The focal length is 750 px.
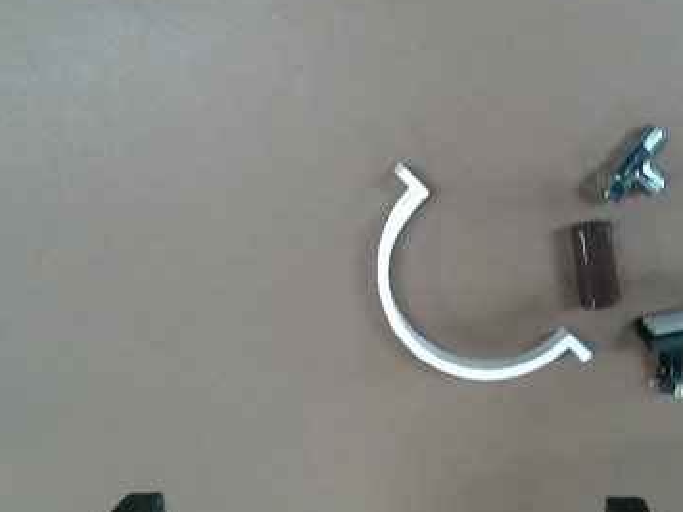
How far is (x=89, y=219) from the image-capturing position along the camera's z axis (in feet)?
1.830

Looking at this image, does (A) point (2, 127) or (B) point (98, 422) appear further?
(B) point (98, 422)

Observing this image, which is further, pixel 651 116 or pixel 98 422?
pixel 98 422

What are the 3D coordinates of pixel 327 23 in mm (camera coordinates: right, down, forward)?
(-9, -161, 521)

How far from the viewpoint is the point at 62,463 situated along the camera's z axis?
1.961 feet

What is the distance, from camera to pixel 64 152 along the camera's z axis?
0.549 meters

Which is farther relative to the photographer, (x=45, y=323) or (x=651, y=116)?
(x=45, y=323)

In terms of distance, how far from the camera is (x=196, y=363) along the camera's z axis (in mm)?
576

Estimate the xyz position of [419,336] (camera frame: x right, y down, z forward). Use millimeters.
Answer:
(58, 59, 545)

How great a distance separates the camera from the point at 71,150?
548 millimetres

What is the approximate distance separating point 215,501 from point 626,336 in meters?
0.346

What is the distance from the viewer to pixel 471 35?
0.516 meters

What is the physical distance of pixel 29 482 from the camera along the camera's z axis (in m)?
0.602

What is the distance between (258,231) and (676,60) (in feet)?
1.074

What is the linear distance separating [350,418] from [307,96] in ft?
0.803

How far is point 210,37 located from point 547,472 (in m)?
0.416

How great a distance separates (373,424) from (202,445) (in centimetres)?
13.2

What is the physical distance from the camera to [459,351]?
0.563 metres

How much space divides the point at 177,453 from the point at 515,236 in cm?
30.8

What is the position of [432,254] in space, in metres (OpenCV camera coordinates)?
(0.068, -0.001, 0.549)

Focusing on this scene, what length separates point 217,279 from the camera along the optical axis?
561 mm
